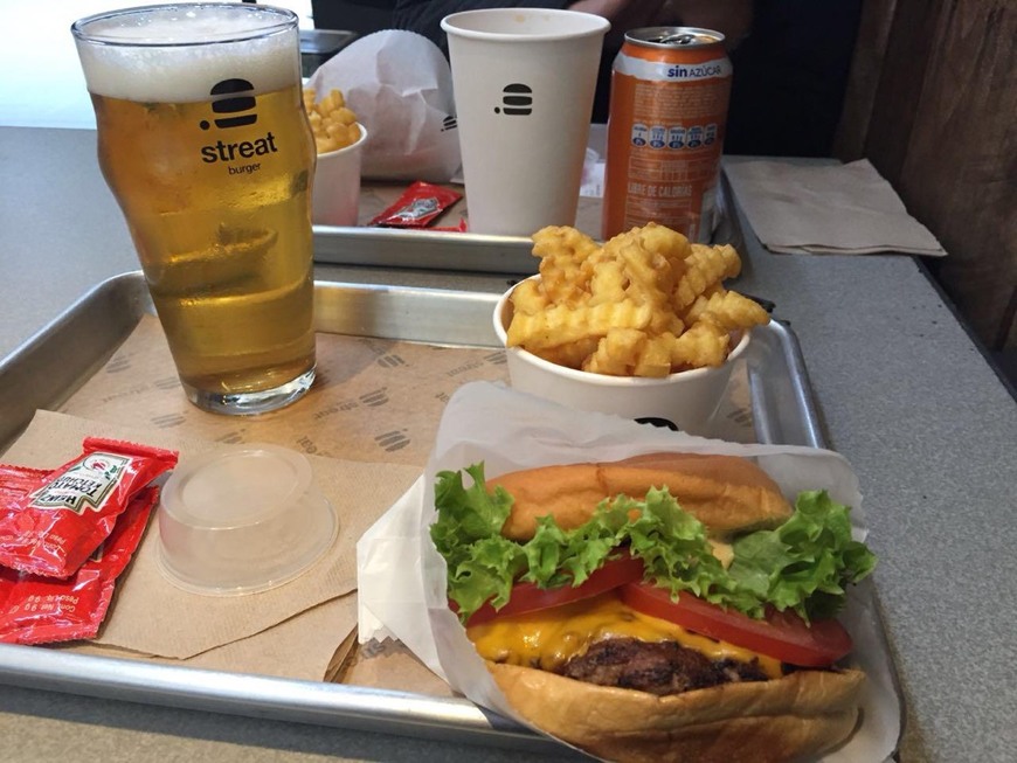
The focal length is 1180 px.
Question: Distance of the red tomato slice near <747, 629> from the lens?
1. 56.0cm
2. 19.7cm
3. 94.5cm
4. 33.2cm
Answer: 4. 33.2cm

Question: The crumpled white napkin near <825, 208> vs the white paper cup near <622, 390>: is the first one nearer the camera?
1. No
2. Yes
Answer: 1. No

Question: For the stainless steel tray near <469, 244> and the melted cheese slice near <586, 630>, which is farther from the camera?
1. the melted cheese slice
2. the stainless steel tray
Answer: 2. the stainless steel tray

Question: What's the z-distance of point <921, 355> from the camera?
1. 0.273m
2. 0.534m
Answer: 2. 0.534m

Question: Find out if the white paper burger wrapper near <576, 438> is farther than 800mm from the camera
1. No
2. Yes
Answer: 1. No

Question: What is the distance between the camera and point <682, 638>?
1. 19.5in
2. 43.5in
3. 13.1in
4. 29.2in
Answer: 3. 13.1in

